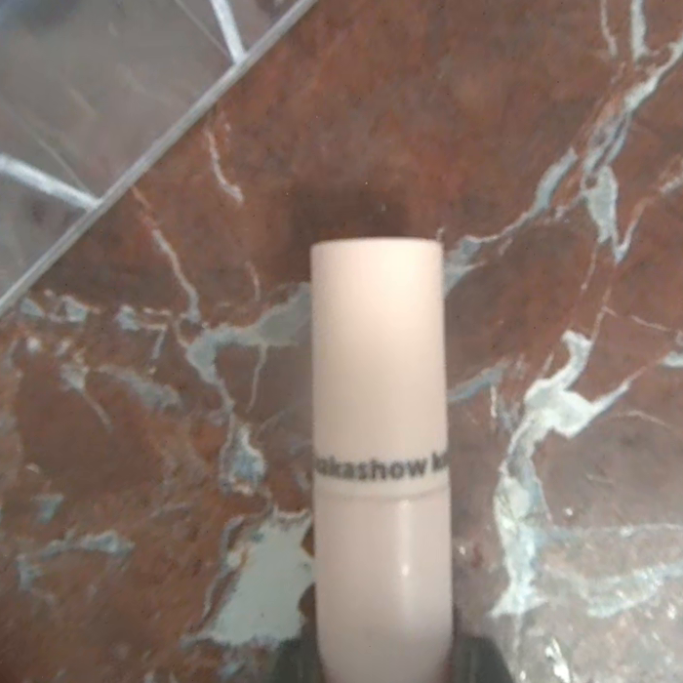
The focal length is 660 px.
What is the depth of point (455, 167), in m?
0.10
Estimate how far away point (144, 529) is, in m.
0.10
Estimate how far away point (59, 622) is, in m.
0.10
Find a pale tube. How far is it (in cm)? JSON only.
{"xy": [380, 367], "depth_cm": 8.3}
